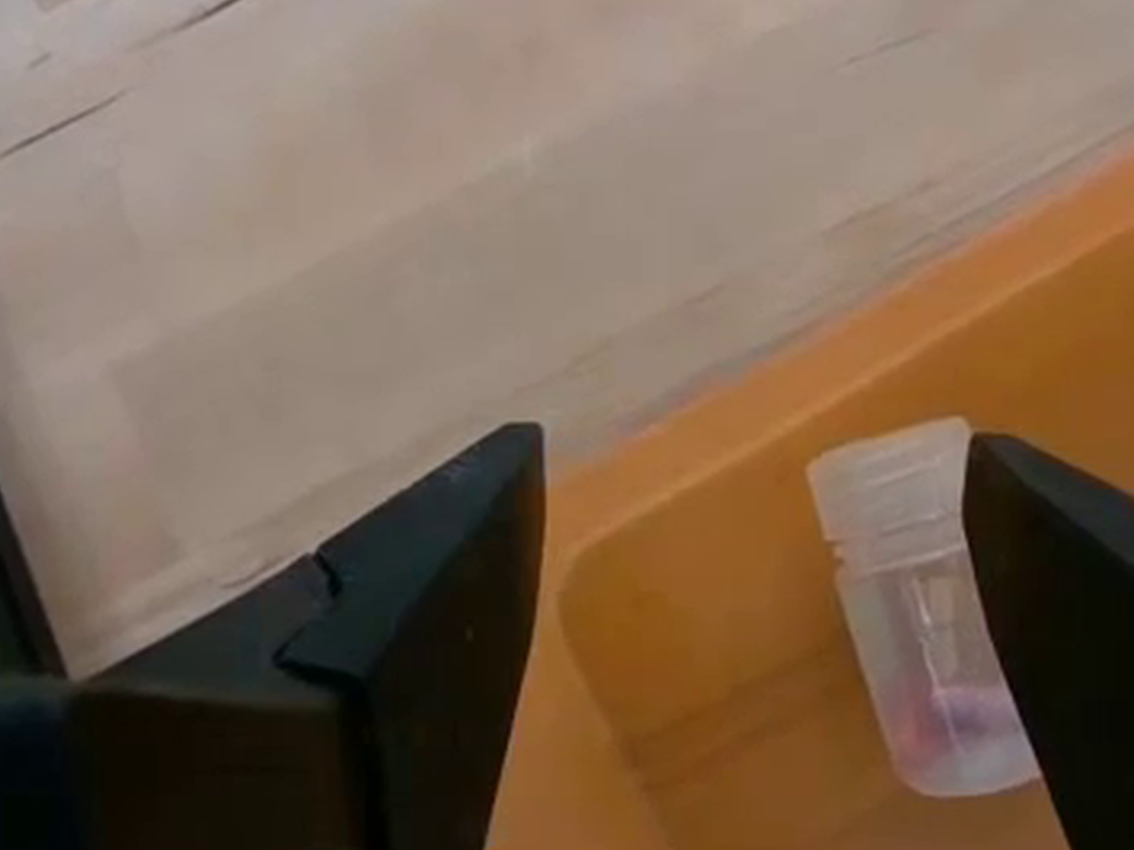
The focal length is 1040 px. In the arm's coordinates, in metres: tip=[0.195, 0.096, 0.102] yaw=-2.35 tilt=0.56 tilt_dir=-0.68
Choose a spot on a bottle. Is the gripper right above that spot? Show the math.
Bottle: at (892, 477)
Spot straight below the gripper: (756, 506)
Gap right in the image ≈ 0.025 m
Gap up in the image ≈ 0.005 m
Image right, in the arm's axes = (cos(yaw), sin(yaw)) = (cos(-2.35), sin(-2.35)) = (-0.703, -0.711)
Image up, in the arm's axes = (-sin(yaw), cos(yaw)) = (0.711, -0.703)
Move = gap right × image right + gap up × image up = 0.025 × (-0.703, -0.711) + 0.005 × (0.711, -0.703) = (-0.014, -0.021) m
Target = tip + move = (0.195, 0.096) + (-0.014, -0.021) = (0.181, 0.075) m
Length of the move = √((-0.014)² + (-0.021)²) = 0.025 m
Lined up (within 0.02 m)? 0.025 ≥ 0.02, so no
